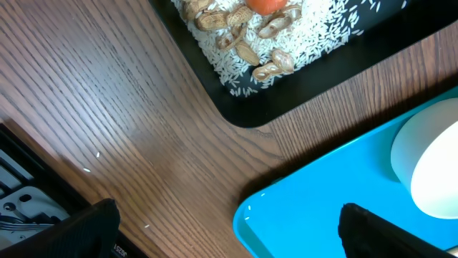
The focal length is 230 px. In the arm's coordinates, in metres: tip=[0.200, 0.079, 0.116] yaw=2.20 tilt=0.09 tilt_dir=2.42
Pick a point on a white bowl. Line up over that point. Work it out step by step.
White bowl: at (425, 144)
Spot straight below the gripper: (216, 109)
Offset right in the picture ≈ 0.175 m
Offset up in the picture ≈ -0.020 m
Picture right, in the arm's axes = (cos(yaw), sin(yaw)) = (cos(2.20), sin(2.20)) = (-0.589, 0.808)
Picture up, in the arm's axes = (-sin(yaw), cos(yaw)) = (-0.808, -0.589)
Move = offset right × picture right + offset up × picture up = 0.175 × (-0.589, 0.808) + (-0.020) × (-0.808, -0.589) = (-0.087, 0.153) m
Target = tip + move = (0.200, 0.079) + (-0.087, 0.153) = (0.113, 0.232) m
Distance to move = √((-0.087)² + 0.153²) = 0.176 m
Lined up before moving (within 0.02 m)? 0.176 ≥ 0.02, so no
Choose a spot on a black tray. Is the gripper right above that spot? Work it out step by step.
Black tray: at (395, 28)
Spot straight below the gripper: (216, 109)
Offset right in the picture ≈ 0.134 m
Offset up in the picture ≈ 0.069 m
Picture right, in the arm's axes = (cos(yaw), sin(yaw)) = (cos(2.20), sin(2.20)) = (-0.589, 0.808)
Picture up, in the arm's axes = (-sin(yaw), cos(yaw)) = (-0.808, -0.589)
Move = offset right × picture right + offset up × picture up = 0.134 × (-0.589, 0.808) + 0.069 × (-0.808, -0.589) = (-0.135, 0.068) m
Target = tip + move = (0.200, 0.079) + (-0.135, 0.068) = (0.065, 0.147) m
Distance to move = √((-0.135)² + 0.068²) = 0.151 m
Lined up (within 0.02 m)? 0.151 ≥ 0.02, so no
